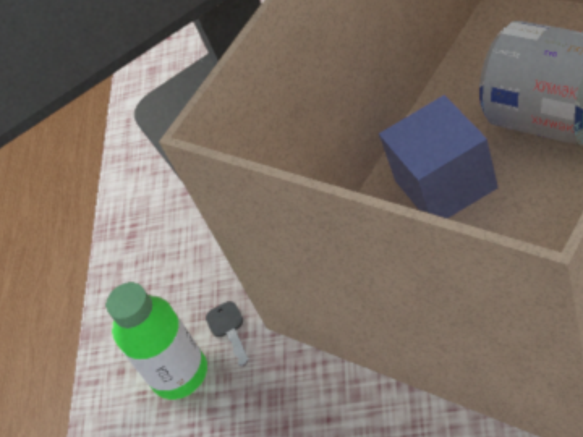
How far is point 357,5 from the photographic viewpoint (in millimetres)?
810

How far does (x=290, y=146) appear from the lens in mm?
787

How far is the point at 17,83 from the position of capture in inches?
33.01

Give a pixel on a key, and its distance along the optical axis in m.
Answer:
(227, 327), 0.844 m

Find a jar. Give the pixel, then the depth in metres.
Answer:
(561, 83), 0.800 metres

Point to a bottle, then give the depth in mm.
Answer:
(156, 342), 768 mm

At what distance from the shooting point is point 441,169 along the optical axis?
80.7 cm

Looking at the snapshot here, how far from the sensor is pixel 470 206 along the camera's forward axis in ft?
2.79

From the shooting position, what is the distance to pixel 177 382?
80.6 cm
